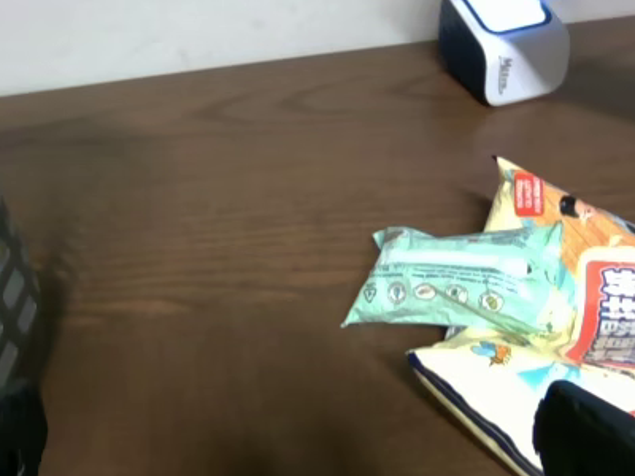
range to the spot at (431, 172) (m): 0.44
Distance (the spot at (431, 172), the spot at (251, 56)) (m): 0.28
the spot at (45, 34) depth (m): 0.54
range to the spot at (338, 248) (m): 0.38
